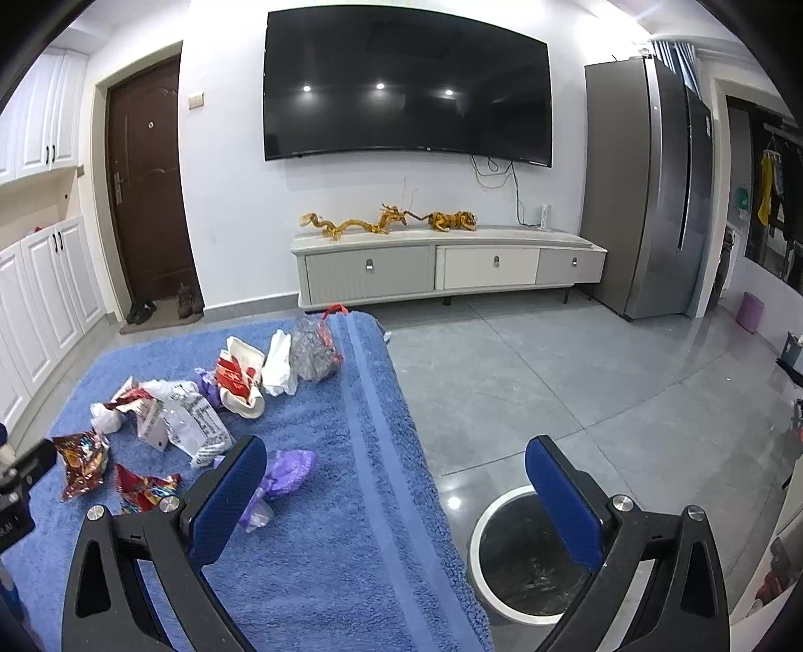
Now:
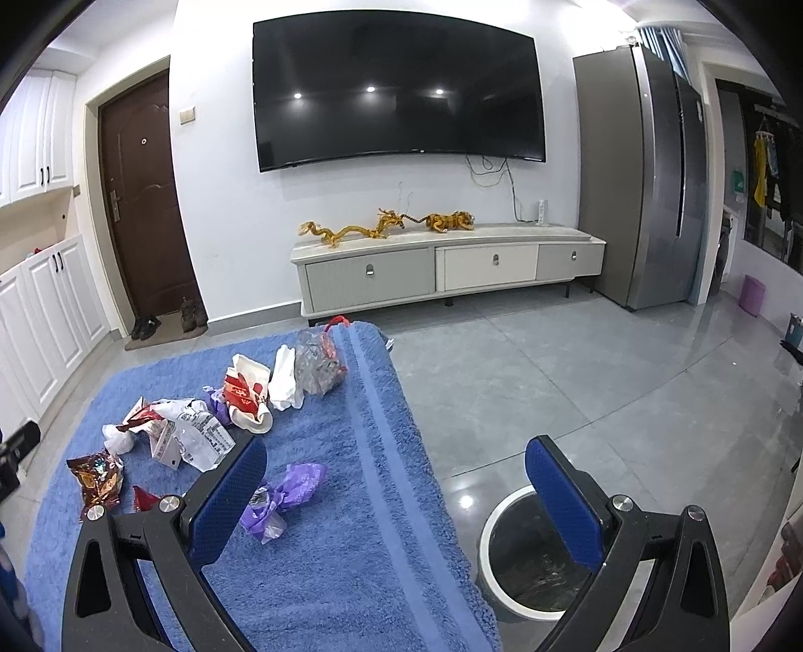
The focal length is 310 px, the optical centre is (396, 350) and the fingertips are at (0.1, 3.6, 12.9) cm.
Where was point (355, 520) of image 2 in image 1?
[345, 512]
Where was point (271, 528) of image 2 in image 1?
[257, 516]
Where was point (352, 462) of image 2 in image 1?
[344, 451]
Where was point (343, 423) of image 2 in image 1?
[336, 411]
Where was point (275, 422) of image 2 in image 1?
[267, 407]
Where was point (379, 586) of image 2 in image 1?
[368, 582]
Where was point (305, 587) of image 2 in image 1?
[291, 580]
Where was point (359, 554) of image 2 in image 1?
[348, 548]
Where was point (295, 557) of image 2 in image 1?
[281, 548]
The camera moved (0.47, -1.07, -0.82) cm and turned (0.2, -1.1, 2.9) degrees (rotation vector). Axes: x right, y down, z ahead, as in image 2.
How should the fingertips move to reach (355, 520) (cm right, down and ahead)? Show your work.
Match in image 1: (345, 512)
Lens distortion: too large to triangulate
Depth by eye ~ 23.8 cm
Right of the camera ~ -3.5 cm
Down from the camera ~ 14.8 cm
Offset = (right, down, depth) - fingertips = (-3.5, 14.8, 23.8) - (0.1, 3.6, 12.9) = (-3.6, 11.2, 10.9) cm
If I closed now, would that point be between the fingertips? no
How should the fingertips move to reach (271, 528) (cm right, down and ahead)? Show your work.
Match in image 1: (257, 516)
Lens distortion: too large to triangulate
Depth by eye ~ 21.7 cm
Right of the camera ~ -10.7 cm
Down from the camera ~ 15.3 cm
Offset = (right, down, depth) - fingertips = (-10.7, 15.3, 21.7) - (0.1, 3.6, 12.9) = (-10.8, 11.7, 8.8) cm
If I closed now, would that point be between the fingertips? no
